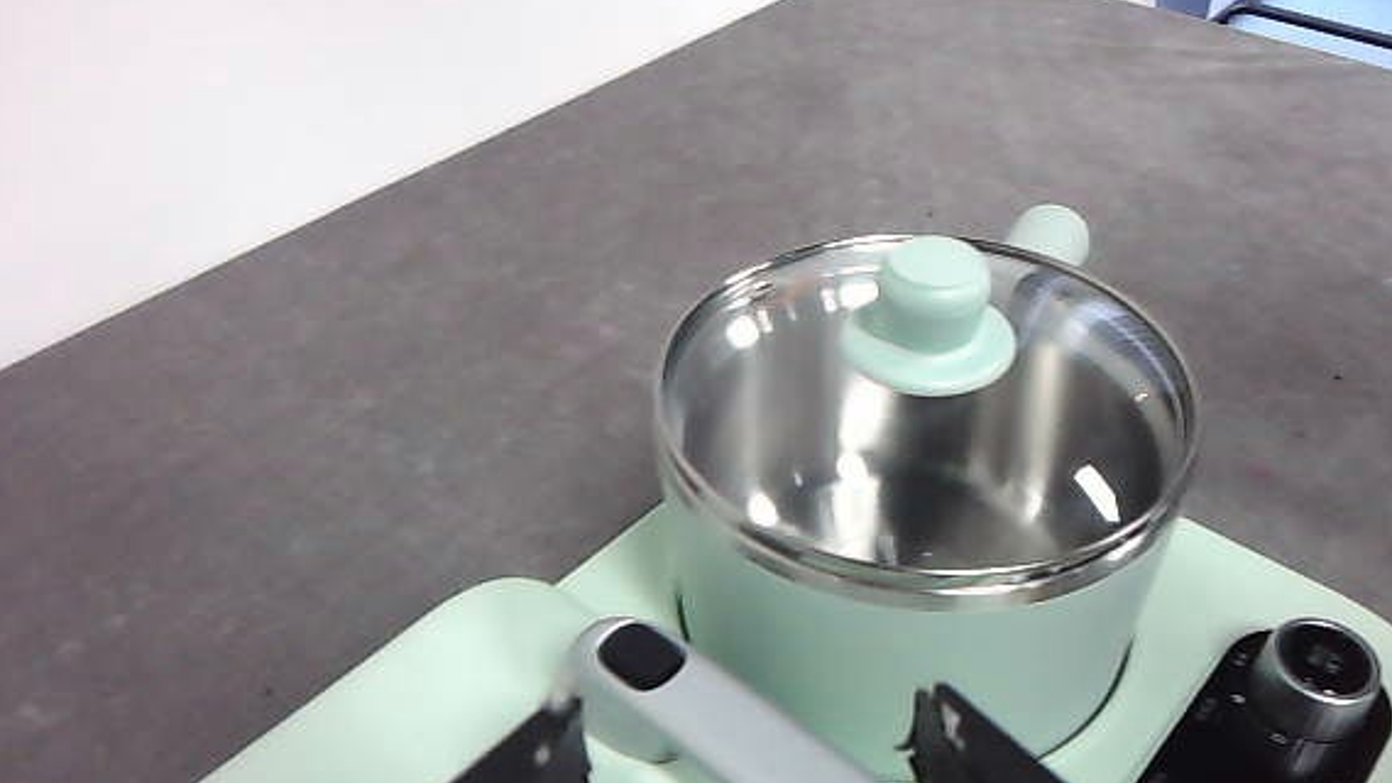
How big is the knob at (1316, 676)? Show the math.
True size ≈ 4.1 cm
Edges: (1287, 736), (1342, 624)
Size in the image = √((1342 − 1287)² + (736 − 624)²) = 125 px
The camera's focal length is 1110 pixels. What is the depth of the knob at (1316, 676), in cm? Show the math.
Distance from the camera = focal length × true size ÷ size in the image = 1110 × 4.1 ÷ 125 = 36.4 cm
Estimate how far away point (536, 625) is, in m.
0.337
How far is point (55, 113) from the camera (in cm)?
54.6
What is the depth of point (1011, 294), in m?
0.373
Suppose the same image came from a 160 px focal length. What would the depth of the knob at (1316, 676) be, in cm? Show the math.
Distance from the camera = focal length × true size ÷ size in the image = 160 × 4.1 ÷ 125 = 5.2 cm
